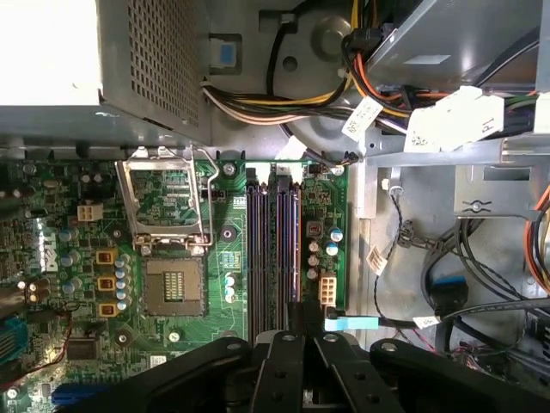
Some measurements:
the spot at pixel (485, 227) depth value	0.246 metres
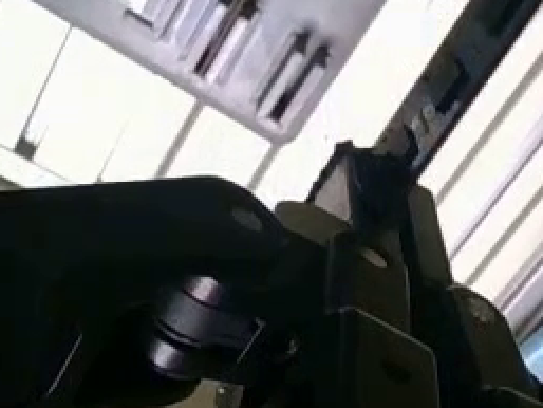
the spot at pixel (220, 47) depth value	0.345 metres
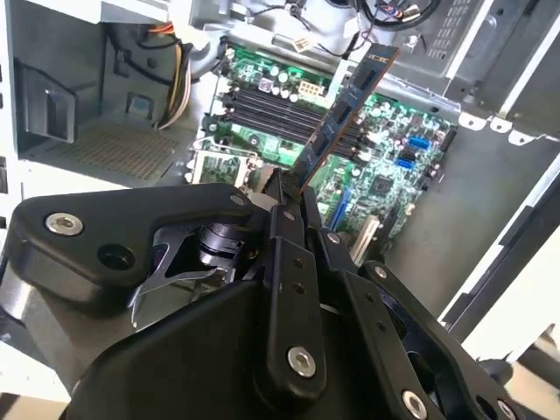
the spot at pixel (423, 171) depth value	0.370 metres
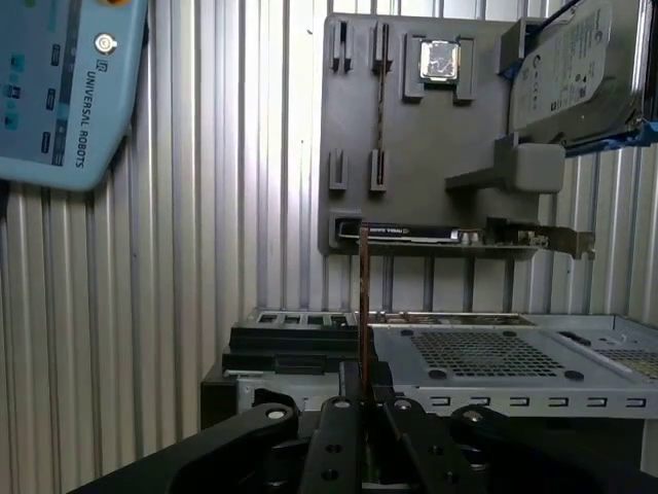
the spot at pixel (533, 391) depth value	0.221 metres
